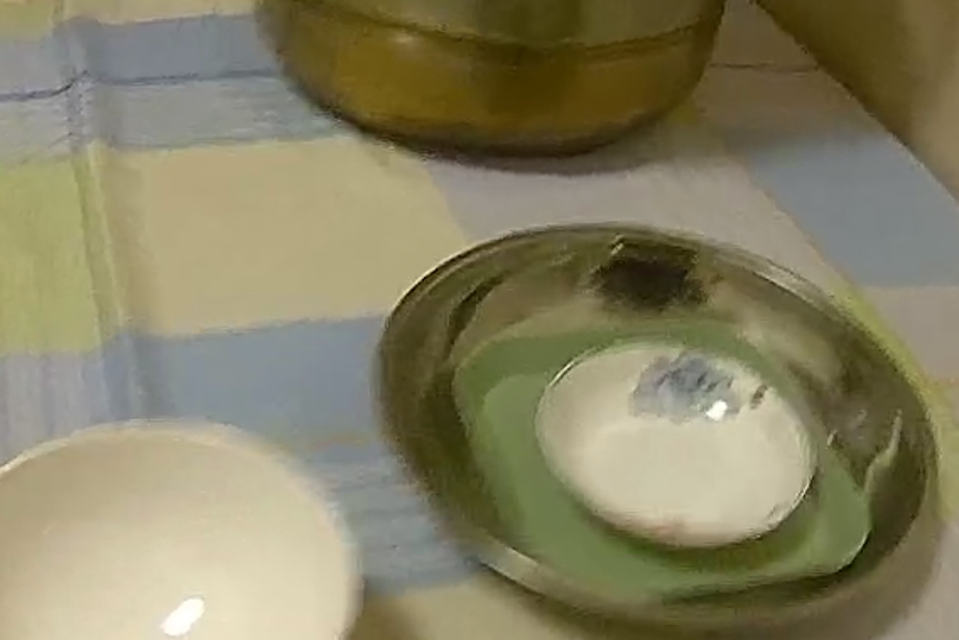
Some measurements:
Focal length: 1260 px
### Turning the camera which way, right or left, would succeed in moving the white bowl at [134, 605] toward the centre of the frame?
left

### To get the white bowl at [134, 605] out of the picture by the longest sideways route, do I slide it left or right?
right

